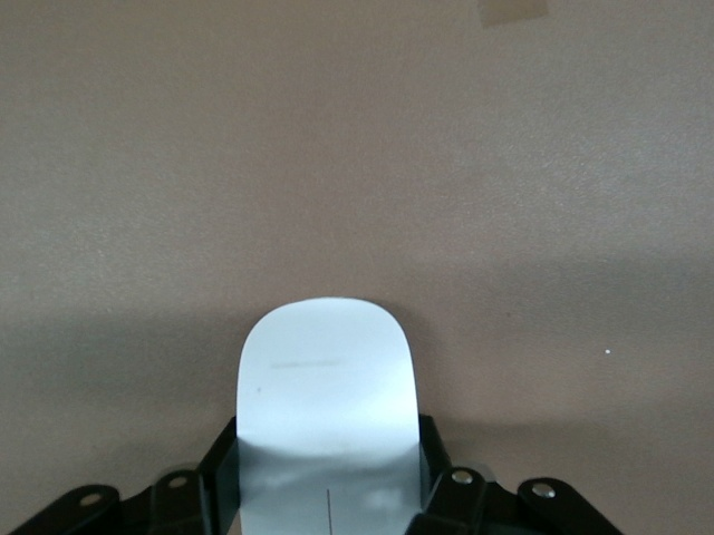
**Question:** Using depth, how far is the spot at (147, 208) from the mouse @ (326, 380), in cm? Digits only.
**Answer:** 8.6

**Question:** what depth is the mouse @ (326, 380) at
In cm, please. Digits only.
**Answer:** 13.7

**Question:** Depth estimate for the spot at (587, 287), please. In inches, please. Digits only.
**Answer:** 5.8

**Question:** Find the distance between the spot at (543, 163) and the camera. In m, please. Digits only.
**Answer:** 0.147

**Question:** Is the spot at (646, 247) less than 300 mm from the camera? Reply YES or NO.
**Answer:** YES.

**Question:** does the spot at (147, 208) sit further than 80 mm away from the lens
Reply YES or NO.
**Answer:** YES.

